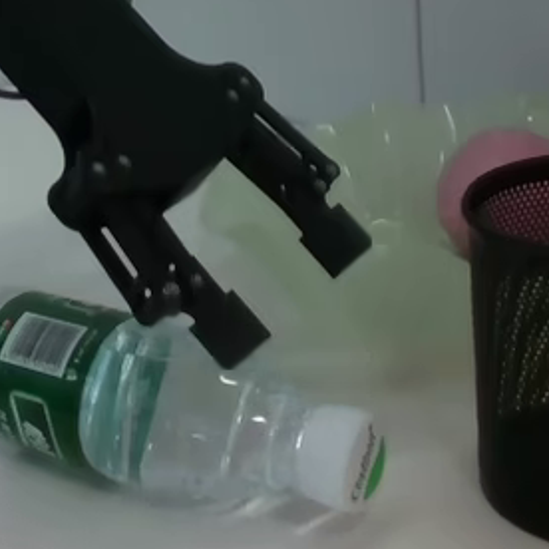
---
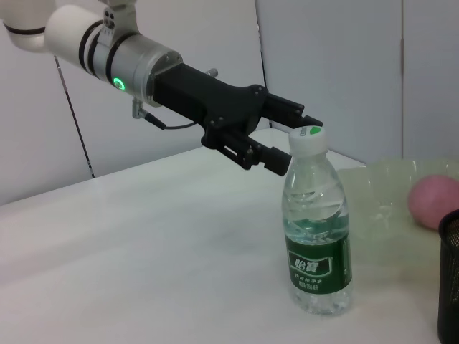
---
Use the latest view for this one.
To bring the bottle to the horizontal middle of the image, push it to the left.
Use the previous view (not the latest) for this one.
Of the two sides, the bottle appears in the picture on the left.
